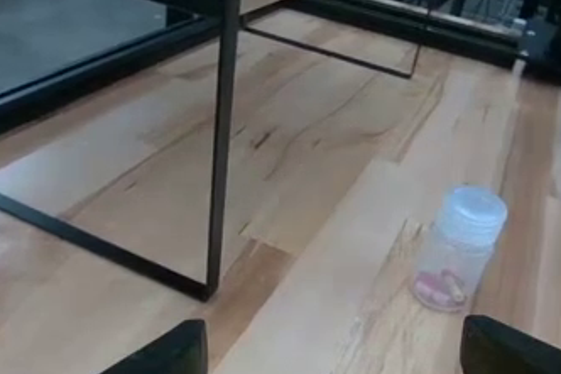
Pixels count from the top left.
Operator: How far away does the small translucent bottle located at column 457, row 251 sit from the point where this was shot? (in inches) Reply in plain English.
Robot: The estimated depth of the small translucent bottle located at column 457, row 251 from the camera is 10.8 in.
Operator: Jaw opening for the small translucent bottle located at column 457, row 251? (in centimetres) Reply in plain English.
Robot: The physical width of the small translucent bottle located at column 457, row 251 comes out to 3.2 cm.
